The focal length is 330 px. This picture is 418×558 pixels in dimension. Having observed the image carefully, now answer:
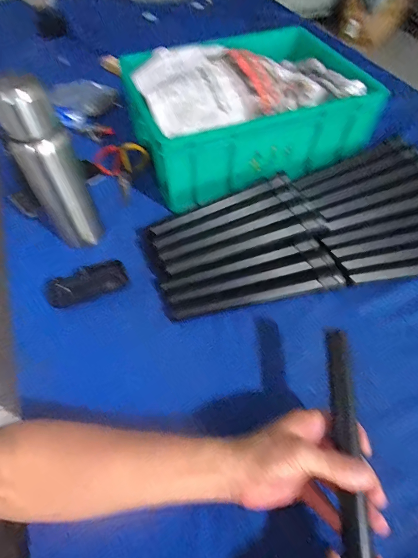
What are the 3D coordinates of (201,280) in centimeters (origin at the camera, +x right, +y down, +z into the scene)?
(-1.1, 0.2, 47.7)

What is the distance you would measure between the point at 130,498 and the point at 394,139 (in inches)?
27.24

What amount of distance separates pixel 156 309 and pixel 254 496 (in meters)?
0.25

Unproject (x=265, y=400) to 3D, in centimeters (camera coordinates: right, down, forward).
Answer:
(6.8, 14.8, 39.7)

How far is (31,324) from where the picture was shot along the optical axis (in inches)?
17.44

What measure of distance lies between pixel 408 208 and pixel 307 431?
1.324ft

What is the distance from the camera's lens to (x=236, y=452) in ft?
1.00

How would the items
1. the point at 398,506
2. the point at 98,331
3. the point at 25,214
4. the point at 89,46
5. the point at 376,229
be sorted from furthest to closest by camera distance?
1. the point at 89,46
2. the point at 25,214
3. the point at 376,229
4. the point at 98,331
5. the point at 398,506

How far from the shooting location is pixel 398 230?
521 mm

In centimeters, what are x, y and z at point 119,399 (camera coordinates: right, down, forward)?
(-11.2, 15.0, 40.5)

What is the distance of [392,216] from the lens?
524 millimetres

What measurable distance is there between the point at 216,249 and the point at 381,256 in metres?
0.26

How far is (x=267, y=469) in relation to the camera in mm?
294

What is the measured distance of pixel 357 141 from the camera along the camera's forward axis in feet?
1.96

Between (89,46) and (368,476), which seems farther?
(89,46)

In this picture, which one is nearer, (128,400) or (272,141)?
(128,400)

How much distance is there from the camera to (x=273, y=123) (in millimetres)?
500

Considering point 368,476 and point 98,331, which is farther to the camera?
point 98,331

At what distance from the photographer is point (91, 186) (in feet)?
2.01

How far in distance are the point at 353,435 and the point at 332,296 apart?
0.670 feet

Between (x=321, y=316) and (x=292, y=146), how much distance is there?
0.976 ft

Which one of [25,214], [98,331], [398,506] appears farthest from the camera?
[25,214]

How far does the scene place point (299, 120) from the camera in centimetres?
51.3
